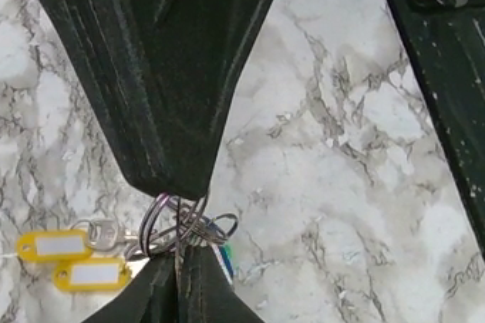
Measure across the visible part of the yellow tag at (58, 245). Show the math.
Real size: about 4.2 cm
Edges: (16, 248), (85, 244)
Apparent size = sqrt((85 - 16)^2 + (248 - 244)^2) = 69 px
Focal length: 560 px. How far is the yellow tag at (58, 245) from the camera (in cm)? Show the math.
Depth = focal length * real size / apparent size = 560 * 4.2 / 69 = 34.1 cm
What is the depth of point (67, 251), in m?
0.350
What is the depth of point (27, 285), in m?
0.345
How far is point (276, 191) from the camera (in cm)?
38.7
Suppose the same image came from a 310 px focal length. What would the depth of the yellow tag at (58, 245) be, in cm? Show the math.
Depth = focal length * real size / apparent size = 310 * 4.2 / 69 = 18.9 cm
